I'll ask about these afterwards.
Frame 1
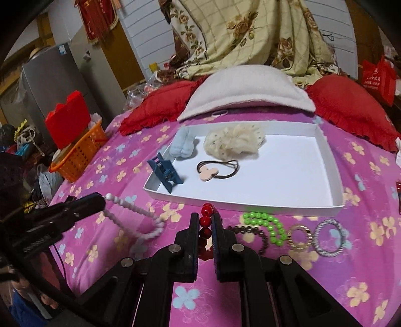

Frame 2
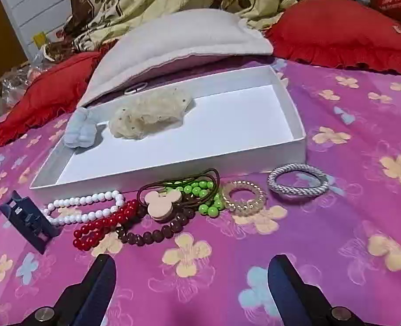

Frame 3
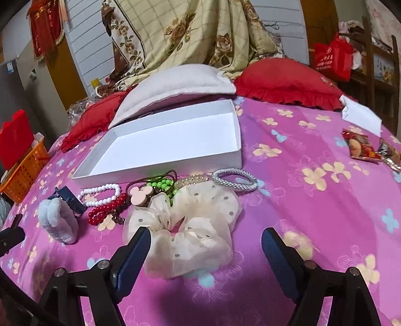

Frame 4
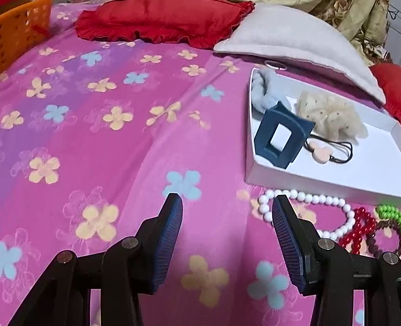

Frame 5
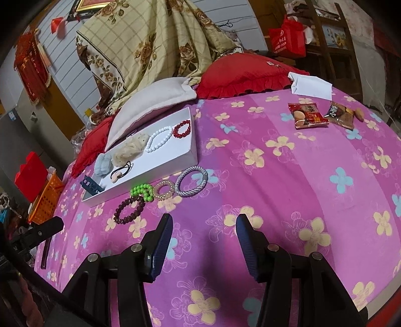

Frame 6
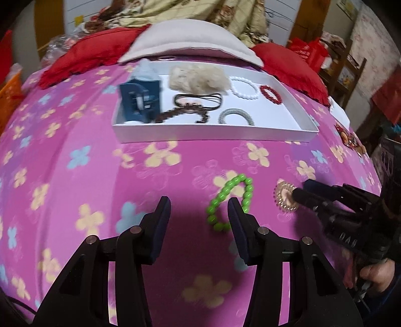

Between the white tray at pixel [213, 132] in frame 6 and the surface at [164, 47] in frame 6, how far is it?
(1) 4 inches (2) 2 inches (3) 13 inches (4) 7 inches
3
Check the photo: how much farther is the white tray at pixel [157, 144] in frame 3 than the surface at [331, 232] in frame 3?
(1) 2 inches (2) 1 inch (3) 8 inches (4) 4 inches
3
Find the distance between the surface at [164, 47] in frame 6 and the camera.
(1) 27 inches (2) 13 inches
2
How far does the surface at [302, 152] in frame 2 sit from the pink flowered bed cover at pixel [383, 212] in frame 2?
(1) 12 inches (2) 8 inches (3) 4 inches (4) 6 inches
3
